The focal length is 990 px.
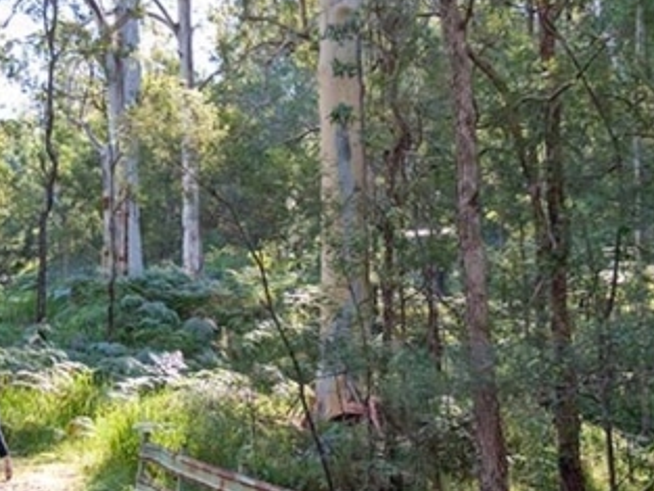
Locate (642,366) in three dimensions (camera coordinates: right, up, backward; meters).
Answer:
(2.44, -0.94, -7.81)

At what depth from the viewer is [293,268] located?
1281 centimetres

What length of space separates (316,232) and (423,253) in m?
1.27

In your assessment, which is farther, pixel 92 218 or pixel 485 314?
pixel 92 218

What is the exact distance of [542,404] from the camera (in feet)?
27.0

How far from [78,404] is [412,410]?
316 inches

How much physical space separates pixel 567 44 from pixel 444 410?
344cm

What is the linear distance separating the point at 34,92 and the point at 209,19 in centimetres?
933

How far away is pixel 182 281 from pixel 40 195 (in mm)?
24966

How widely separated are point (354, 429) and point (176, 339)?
11.1 metres

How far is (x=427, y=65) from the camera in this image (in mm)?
10628

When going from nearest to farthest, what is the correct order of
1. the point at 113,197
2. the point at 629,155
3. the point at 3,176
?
the point at 629,155 < the point at 113,197 < the point at 3,176

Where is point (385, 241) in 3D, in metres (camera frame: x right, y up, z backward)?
(0.61, 0.04, -10.52)

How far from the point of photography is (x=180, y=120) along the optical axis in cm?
1345

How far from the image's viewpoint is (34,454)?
46.0 ft

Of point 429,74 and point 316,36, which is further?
point 316,36

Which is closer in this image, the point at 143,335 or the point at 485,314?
the point at 485,314

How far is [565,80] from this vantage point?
8.62 m

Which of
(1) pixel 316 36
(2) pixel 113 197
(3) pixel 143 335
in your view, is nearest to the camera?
(1) pixel 316 36

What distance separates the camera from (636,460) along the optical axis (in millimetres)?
9555

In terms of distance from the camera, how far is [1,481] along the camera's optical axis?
12.4 meters

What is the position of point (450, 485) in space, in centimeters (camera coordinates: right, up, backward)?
(132, -260, -1077)

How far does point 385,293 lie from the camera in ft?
34.3
